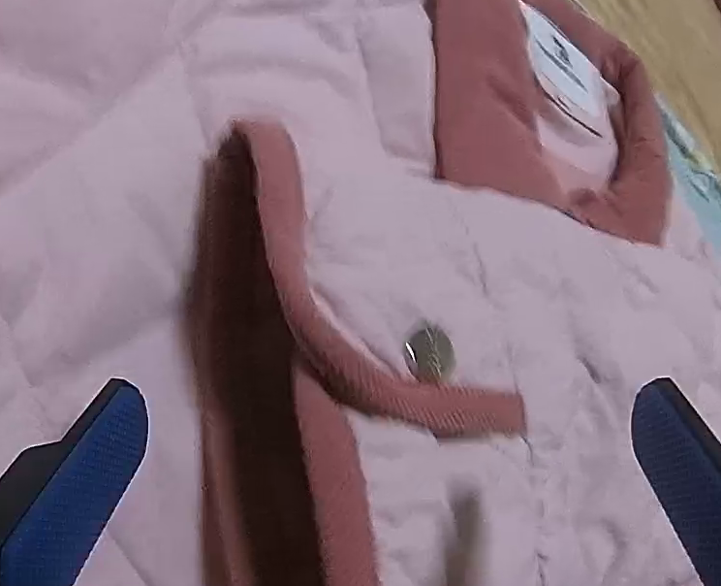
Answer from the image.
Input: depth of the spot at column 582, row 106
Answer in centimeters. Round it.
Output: Estimated at 33 cm.
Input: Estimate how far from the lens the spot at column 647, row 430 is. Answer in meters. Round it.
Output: The spot at column 647, row 430 sits about 0.10 m away.
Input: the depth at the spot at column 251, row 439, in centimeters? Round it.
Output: 14 cm.
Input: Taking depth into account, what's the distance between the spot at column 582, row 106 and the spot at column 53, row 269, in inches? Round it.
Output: 12 in
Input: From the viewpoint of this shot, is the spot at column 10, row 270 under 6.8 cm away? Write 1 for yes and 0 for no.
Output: 0
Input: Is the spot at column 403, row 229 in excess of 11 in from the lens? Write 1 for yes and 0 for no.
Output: 0
